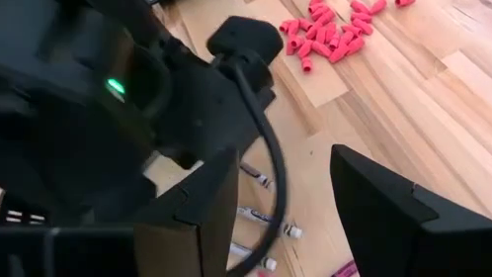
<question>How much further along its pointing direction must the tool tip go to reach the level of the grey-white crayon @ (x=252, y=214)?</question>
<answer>0.14 meters</answer>
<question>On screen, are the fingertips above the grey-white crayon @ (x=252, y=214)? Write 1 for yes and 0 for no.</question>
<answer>1</answer>
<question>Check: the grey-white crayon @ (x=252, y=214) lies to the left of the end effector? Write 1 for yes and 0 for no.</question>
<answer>1</answer>
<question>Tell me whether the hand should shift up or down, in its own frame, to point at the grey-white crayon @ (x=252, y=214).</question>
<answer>down</answer>
